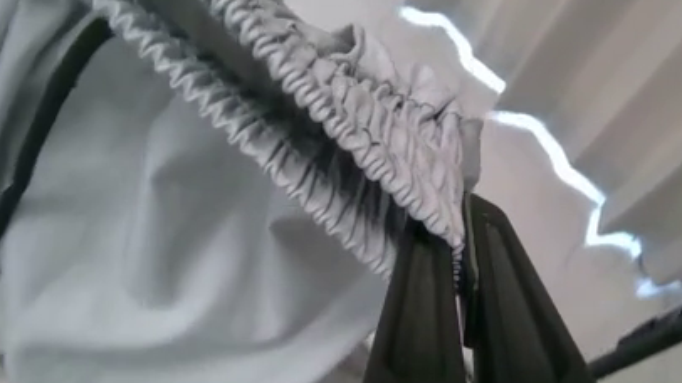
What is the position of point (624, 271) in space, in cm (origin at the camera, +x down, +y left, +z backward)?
(19.4, -69.2, -124.5)

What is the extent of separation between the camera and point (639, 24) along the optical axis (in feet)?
3.710

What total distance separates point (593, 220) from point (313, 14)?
0.905 meters

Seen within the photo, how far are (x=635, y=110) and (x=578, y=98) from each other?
160 mm

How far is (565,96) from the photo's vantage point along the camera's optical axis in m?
1.345

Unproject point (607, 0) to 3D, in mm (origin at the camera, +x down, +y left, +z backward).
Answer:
(-423, -587, -1159)

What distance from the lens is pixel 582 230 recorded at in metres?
1.288

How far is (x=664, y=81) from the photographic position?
1.112m

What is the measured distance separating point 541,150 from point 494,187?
22.6 centimetres

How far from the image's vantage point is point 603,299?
118.4 centimetres

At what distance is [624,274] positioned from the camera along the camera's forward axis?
48.88 inches

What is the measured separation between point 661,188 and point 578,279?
273mm

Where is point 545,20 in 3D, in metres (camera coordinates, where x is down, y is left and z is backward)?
(-0.421, -0.504, -1.313)

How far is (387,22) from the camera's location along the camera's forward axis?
5.079 feet

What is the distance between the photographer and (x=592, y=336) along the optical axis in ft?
3.670

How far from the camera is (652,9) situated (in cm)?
109.8

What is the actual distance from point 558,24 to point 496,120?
294mm
